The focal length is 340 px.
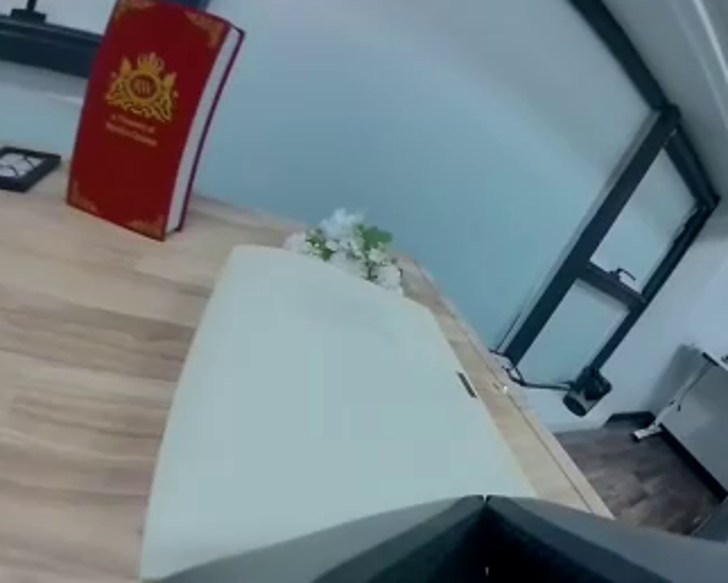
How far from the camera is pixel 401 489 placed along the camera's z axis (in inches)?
6.99

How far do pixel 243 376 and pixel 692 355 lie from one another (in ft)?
10.115

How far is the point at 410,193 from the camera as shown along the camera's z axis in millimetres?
1155

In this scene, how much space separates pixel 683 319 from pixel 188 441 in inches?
96.00

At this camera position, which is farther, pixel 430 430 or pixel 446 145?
pixel 446 145

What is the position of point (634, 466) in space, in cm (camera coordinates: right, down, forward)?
(168.5, 114.8, 156.1)

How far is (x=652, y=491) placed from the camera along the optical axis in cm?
137.3

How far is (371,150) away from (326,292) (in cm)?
82.9

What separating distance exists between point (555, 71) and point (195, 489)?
1.419 meters

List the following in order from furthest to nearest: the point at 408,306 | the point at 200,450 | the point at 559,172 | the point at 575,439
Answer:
1. the point at 575,439
2. the point at 559,172
3. the point at 408,306
4. the point at 200,450

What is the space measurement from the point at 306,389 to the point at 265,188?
951 millimetres

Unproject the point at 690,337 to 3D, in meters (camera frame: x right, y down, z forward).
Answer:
(2.283, 0.283, 1.686)

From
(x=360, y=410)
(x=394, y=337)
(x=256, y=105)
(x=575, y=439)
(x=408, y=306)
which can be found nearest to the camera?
(x=360, y=410)

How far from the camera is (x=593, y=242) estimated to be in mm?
1347

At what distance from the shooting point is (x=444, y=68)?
961 mm

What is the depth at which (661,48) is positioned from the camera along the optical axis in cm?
80.5

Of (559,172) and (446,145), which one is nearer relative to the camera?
(446,145)

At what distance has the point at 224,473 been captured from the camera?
155 millimetres

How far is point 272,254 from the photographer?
0.387m

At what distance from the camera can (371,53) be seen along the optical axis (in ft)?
2.998

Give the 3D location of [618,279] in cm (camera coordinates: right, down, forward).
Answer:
(139.4, -10.6, 156.1)

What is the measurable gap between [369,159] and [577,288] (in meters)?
1.255

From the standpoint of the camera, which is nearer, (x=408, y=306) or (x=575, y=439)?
(x=408, y=306)
